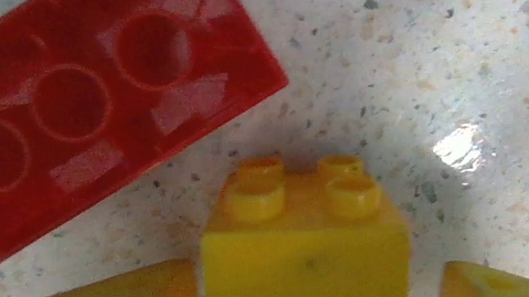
Tell me: right or left, which way does the red lego located at column 139, row 52 have to move to be centred across the width of the photo?
Answer:
right
Using the yellow lego located at column 306, row 251 as the origin, is the red lego located at column 139, row 52 up or down along the image's vertical axis?
Answer:
up
Is the yellow lego located at column 306, row 251 sitting left or right of the red lego located at column 139, row 52 in the photo?
Answer:
right
